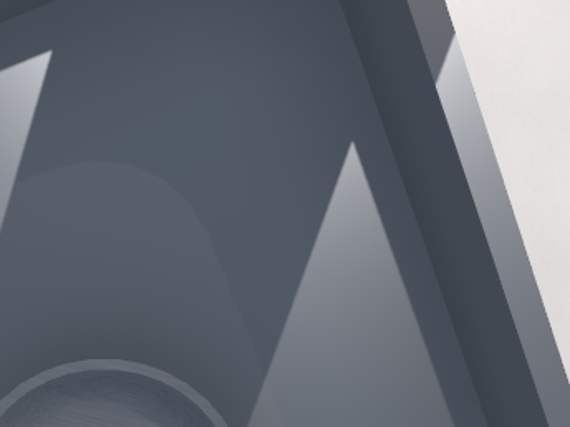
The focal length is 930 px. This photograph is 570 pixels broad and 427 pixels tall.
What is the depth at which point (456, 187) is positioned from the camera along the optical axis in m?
0.215

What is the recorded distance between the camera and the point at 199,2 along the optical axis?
256 mm

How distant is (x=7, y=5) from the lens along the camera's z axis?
22.3cm

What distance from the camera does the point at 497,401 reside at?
25.8cm

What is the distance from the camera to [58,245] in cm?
26.1

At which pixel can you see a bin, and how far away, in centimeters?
(135, 204), 26.2 centimeters

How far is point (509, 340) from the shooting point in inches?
8.66
